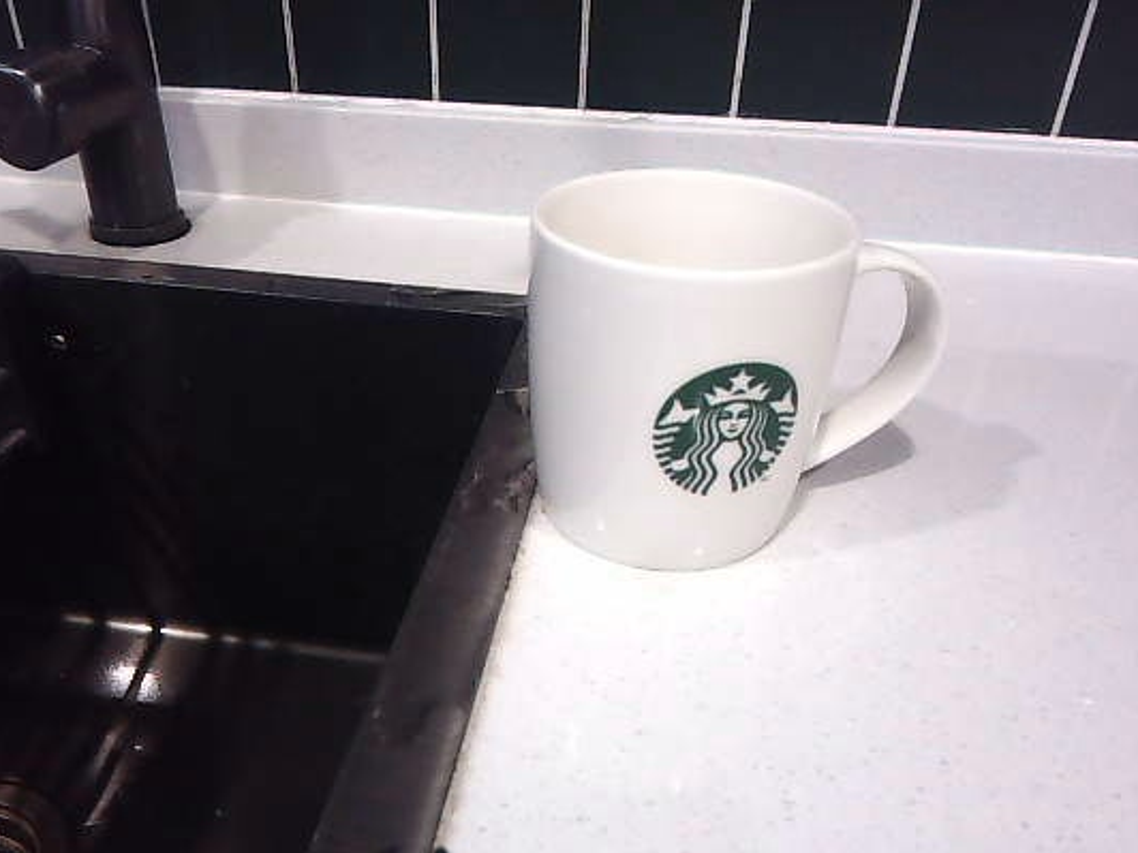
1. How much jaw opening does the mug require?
Just about 12 cm.
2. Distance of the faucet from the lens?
Roughly 42 cm.
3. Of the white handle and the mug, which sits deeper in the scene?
I think the white handle.
